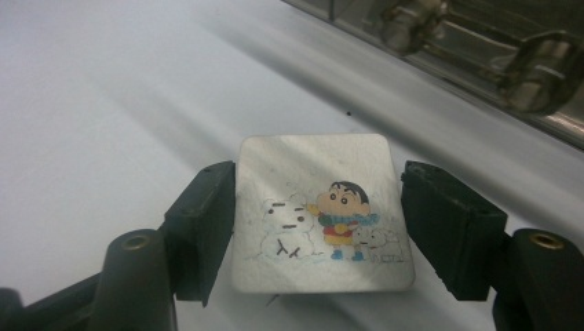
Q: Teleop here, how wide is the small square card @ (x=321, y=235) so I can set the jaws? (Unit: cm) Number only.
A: 4.8
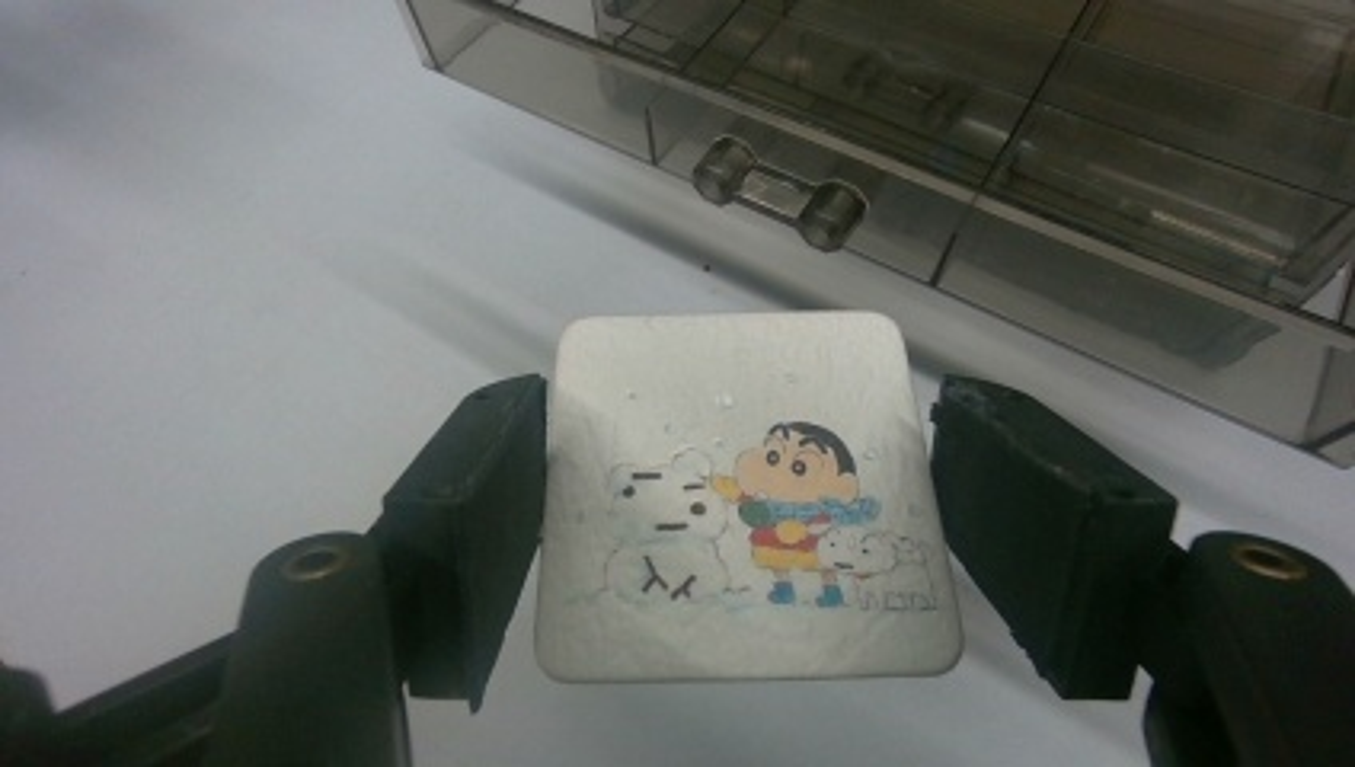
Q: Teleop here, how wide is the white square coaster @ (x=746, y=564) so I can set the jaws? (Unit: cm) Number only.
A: 4.8
